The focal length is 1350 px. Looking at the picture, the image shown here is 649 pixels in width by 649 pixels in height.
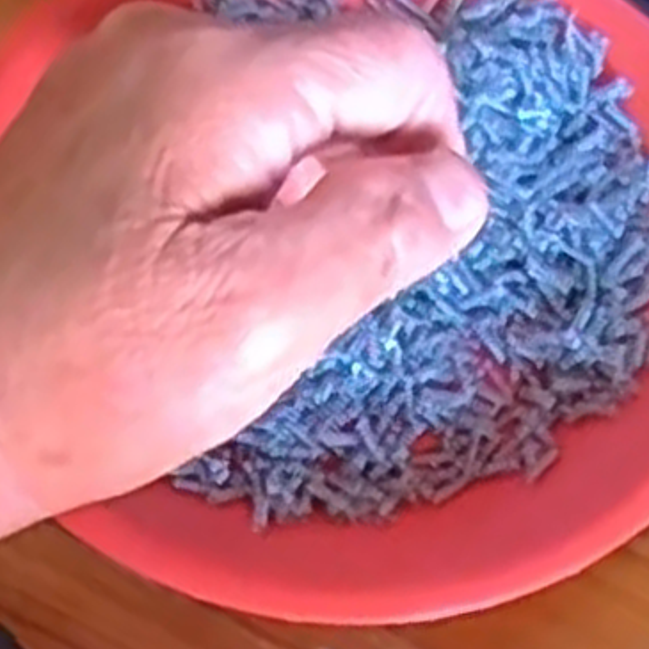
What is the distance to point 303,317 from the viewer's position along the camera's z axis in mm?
209

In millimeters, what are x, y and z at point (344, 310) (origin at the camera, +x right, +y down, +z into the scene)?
(3, -2, 215)

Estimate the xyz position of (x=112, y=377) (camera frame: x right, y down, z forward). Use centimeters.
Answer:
(-3.3, 0.8, 20.8)

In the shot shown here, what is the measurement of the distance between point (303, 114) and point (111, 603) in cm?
12.9

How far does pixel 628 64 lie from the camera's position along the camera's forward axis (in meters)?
0.354

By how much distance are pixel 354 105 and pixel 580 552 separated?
0.369 feet

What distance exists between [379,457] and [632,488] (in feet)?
0.192

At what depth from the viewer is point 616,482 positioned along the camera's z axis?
29.9 cm

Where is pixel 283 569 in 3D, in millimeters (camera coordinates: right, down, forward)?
(-9, 52, 286)

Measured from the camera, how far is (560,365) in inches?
12.93

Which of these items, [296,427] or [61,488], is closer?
[61,488]

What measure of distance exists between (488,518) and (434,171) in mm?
98

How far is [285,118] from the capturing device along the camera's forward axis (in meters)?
0.221

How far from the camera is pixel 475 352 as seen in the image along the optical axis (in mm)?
330

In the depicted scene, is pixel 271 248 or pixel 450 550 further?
pixel 450 550

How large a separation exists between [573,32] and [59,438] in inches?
8.02

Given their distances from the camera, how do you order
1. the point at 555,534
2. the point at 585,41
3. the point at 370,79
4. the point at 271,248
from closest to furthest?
1. the point at 271,248
2. the point at 370,79
3. the point at 555,534
4. the point at 585,41

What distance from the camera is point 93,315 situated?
208mm

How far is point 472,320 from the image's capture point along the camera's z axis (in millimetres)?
332

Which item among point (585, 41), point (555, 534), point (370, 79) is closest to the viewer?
point (370, 79)

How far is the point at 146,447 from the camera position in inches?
8.43

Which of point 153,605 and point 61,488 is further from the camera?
point 153,605

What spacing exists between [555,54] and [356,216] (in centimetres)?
15.9
